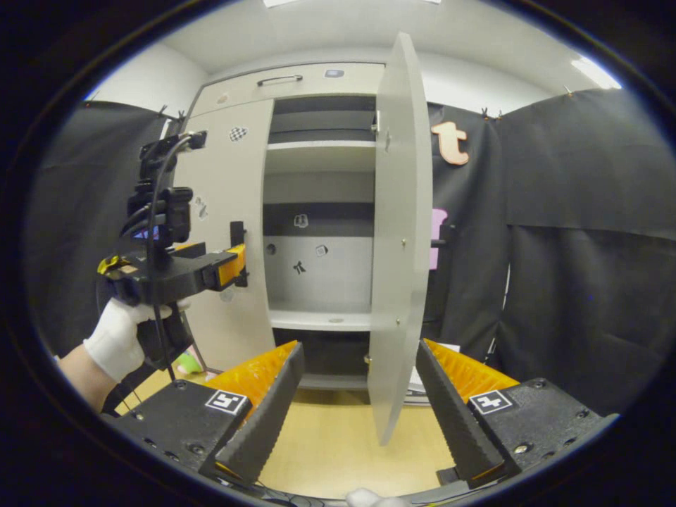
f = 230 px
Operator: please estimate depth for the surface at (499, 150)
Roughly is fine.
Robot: 34 inches
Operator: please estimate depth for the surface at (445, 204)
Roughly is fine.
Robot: 37 inches
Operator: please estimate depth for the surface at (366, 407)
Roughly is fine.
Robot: 23 inches
